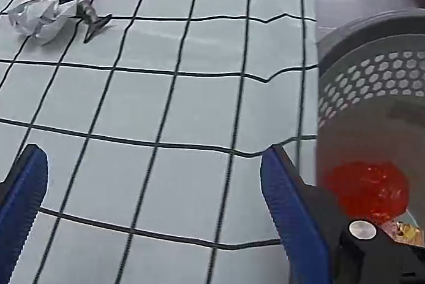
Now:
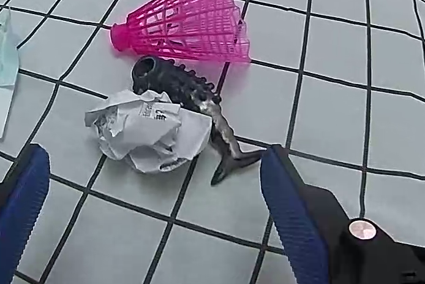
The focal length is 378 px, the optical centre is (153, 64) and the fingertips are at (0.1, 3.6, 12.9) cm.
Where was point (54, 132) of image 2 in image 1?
out of view
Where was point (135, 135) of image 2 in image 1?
[32, 14]
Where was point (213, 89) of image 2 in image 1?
out of view
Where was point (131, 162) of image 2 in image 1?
[35, 35]
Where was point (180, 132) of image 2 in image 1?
[59, 11]
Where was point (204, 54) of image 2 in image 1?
out of view
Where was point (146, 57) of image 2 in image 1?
out of view
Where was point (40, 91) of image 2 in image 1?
out of view
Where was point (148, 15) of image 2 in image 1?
out of view
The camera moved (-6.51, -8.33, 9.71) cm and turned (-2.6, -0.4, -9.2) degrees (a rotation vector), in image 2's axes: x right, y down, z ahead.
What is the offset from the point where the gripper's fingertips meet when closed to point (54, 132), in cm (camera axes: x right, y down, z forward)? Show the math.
Same point in image 1: out of view, so can't triangulate
Depth ≈ 17.5 cm
Right of the camera ≈ -4.8 cm
Down from the camera ≈ 3.3 cm
Offset = (right, down, depth) - fingertips = (-4.8, 3.3, 17.5) - (0.1, 3.6, 12.9) = (-4.9, -0.3, 4.6) cm
Between the fingers? no
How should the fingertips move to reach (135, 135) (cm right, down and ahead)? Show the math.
Same point in image 1: (32, 14)
Lens distortion: small
With the camera's turn undone = (32, 14) rotated by (2.6, 0.4, 9.2) degrees = (45, -22)
Parallax in y = -22 - 135 = -157 px
Pixels from centre = -22 - 64 = -86 px
Depth = (focal length * move down - pixels from centre * move ahead) / parallax = (378 * (-8.33) - (-86) * 9.71) / (-157) = (-3148.74 - (-835.06)) / (-157) = -2313.68 / (-157) = 14.7 cm
Right of the camera = (x - centre x) * depth / focal length = (135 - 153) * 14.7 / 378 = -0.7 cm
Down from the camera = (y - centre y) * depth / focal length = (135 - 64) * 14.7 / 378 = 2.8 cm
Offset = (right, down, depth) - fingertips = (-0.7, 2.8, 14.7) - (0.1, 3.6, 12.9) = (-0.8, -0.8, 1.8) cm
Between the fingers? no
